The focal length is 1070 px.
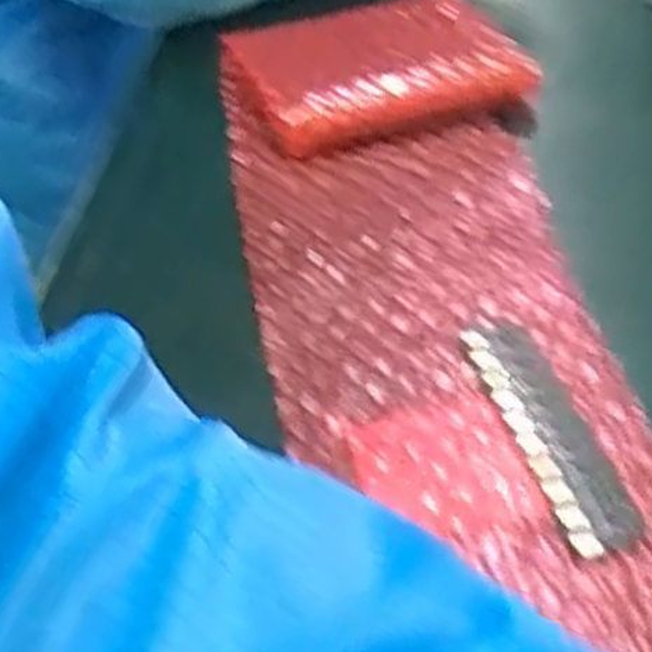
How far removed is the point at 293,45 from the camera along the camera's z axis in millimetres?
502

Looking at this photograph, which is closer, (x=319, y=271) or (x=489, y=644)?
(x=489, y=644)

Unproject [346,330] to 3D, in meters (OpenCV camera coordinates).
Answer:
(0.008, 0.001, 0.397)

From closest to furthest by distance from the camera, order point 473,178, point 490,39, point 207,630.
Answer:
point 207,630, point 473,178, point 490,39

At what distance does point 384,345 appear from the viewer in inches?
15.39

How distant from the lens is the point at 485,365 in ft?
1.240

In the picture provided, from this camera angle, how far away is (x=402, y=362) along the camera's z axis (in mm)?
384

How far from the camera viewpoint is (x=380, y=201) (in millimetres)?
433

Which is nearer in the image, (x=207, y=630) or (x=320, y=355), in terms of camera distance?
(x=207, y=630)

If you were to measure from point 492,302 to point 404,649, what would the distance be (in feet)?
0.713

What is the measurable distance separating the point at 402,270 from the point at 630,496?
0.127 m

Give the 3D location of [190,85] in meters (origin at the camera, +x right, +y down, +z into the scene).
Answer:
(-0.071, -0.127, 0.558)

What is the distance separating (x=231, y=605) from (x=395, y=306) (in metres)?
0.193

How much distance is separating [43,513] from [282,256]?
203mm

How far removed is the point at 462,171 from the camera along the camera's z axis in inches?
17.17

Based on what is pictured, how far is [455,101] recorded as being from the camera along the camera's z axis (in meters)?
0.479

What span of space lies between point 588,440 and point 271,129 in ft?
0.713

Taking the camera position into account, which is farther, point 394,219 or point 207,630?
point 394,219

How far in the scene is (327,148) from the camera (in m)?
0.469

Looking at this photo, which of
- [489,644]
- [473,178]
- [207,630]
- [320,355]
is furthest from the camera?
[473,178]

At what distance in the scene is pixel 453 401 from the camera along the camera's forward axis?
370 millimetres

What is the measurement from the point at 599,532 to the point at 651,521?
0.060 feet

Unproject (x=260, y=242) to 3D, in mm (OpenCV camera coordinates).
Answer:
(-26, -34, 430)
